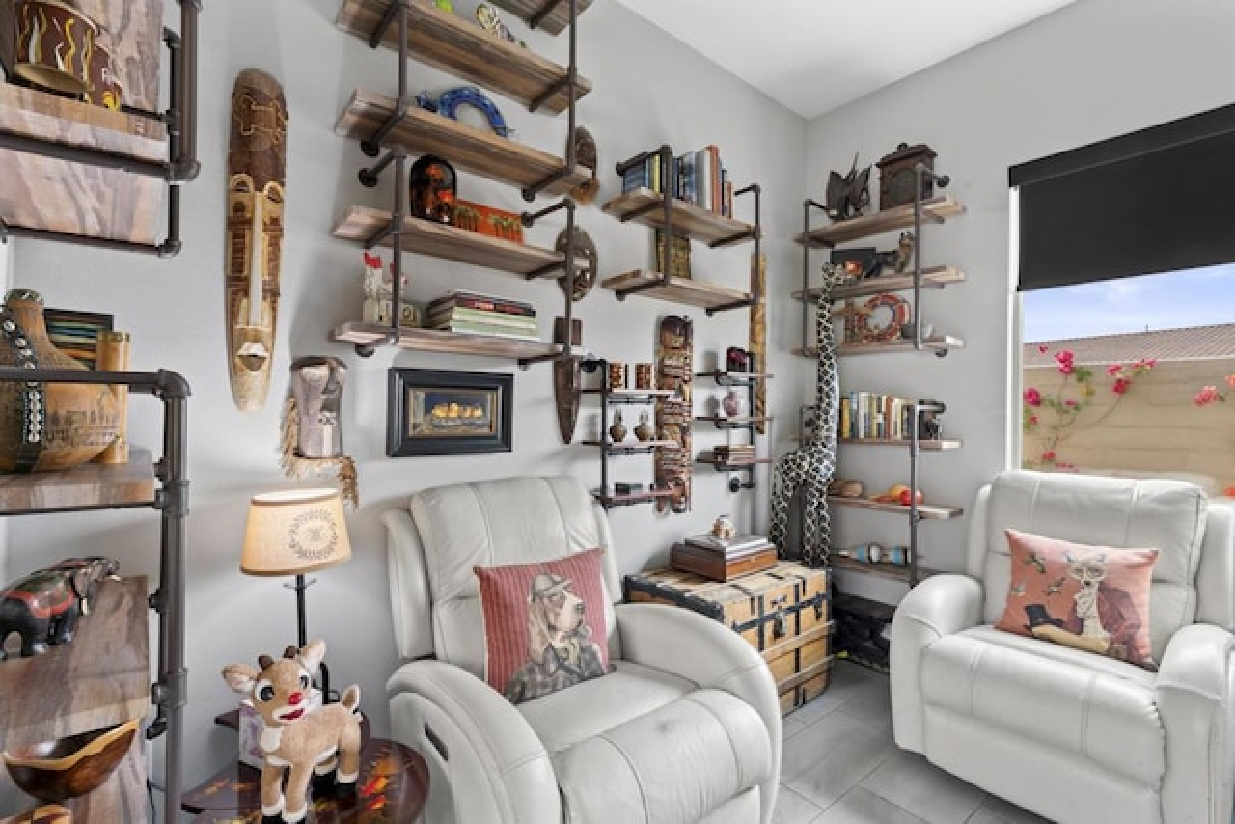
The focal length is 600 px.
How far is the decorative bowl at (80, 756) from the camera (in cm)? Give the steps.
Edges: (4, 764), (138, 731)
Actual span: about 20.5 cm
Span in the image = sqrt((138 - 4)^2 + (764 - 731)^2) = 138 px
Distance from the camera = focal length * actual span / span in the image = 600 * 20.5 / 138 = 89.1 cm
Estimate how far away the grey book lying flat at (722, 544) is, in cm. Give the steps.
Edges: (682, 543), (774, 545)
Actual span: about 40.5 cm
Span in the image = sqrt((774 - 682)^2 + (545 - 543)^2) = 92 px
Distance from the camera = focal length * actual span / span in the image = 600 * 40.5 / 92 = 264.1 cm
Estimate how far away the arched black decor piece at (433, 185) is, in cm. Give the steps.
Edges: (432, 155), (433, 222)
Actual span: about 21.4 cm
Span in the image = sqrt((433 - 432)^2 + (222 - 155)^2) = 67 px
Distance from the camera = focal length * actual span / span in the image = 600 * 21.4 / 67 = 191.6 cm
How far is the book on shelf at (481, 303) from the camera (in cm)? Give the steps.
Edges: (426, 305), (536, 310)
Actual span: about 35.9 cm
Span in the image = sqrt((536 - 426)^2 + (310 - 305)^2) = 110 px
Distance from the camera = focal length * actual span / span in the image = 600 * 35.9 / 110 = 195.8 cm
